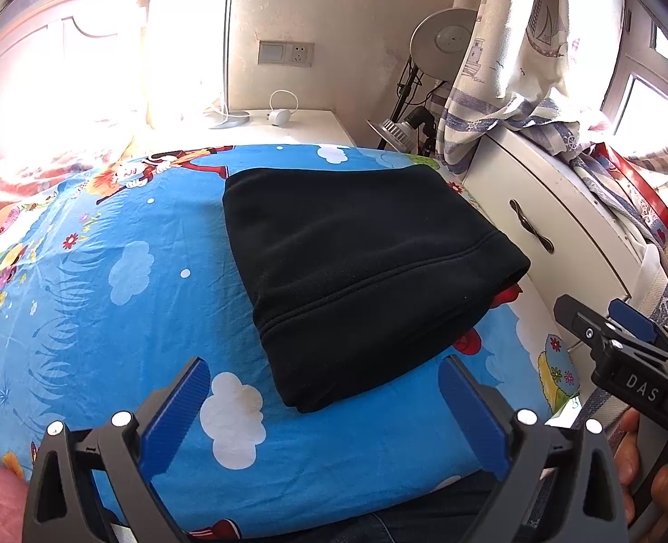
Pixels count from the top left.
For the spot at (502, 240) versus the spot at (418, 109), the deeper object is the spot at (418, 109).
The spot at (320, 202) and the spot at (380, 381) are 20.5 centimetres apart.
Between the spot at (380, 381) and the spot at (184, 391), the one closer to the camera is the spot at (184, 391).
